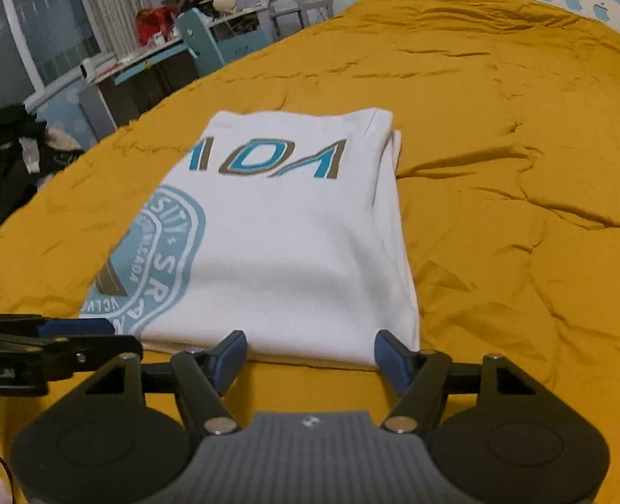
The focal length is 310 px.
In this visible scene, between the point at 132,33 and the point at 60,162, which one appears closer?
the point at 60,162

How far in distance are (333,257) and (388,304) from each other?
0.048 metres

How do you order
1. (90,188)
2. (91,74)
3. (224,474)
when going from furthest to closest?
(91,74)
(90,188)
(224,474)

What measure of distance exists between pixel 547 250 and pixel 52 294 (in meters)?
0.456

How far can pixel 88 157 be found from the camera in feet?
1.706

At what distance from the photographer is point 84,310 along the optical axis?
21.0cm

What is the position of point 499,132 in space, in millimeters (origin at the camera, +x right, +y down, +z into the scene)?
(217, -141, 290)

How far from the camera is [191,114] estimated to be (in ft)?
1.737

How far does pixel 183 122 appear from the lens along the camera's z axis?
0.509 meters

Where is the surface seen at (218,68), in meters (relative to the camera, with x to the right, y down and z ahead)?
(-0.369, -0.745, 1.055)

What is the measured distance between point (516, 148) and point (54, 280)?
523mm

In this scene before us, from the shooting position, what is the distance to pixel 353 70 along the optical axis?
1.779 feet

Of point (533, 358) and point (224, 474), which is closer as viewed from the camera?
point (224, 474)

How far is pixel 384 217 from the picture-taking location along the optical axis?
0.218 meters

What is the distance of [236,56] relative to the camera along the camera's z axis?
64.23 inches

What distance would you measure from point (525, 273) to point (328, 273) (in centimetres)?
14.2

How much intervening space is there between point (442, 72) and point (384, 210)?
0.423 meters

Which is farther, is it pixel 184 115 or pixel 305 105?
pixel 184 115

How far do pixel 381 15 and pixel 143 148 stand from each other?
107.2 centimetres

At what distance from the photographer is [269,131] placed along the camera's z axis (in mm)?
351

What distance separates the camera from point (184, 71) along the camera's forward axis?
2.095 m

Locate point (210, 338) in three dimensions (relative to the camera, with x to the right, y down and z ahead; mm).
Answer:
(-64, 55, 186)

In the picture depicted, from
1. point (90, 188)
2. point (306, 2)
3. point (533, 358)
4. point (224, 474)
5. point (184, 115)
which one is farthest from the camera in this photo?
point (306, 2)
